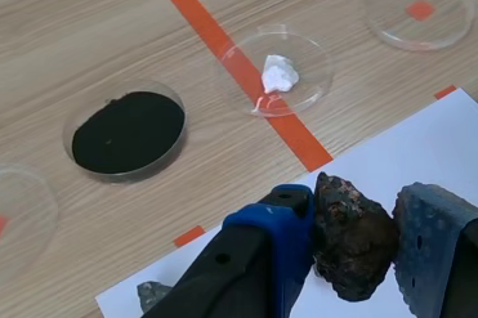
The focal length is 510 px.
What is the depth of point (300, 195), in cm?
13.0
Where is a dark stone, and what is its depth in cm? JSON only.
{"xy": [146, 295], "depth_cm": 28.3}
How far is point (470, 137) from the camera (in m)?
0.358
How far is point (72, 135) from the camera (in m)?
0.369
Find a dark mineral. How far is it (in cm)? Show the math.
Position in the image: (354, 232)
Opposite edges: (313, 236), (397, 239)
Size in pixels = sqrt((397 - 313)**2 + (239 - 236)**2) = 84 px
Real size ~ 2.2 cm
Depth = focal length * real size / size in pixels = 510 * 2.2 / 84 = 13.4 cm
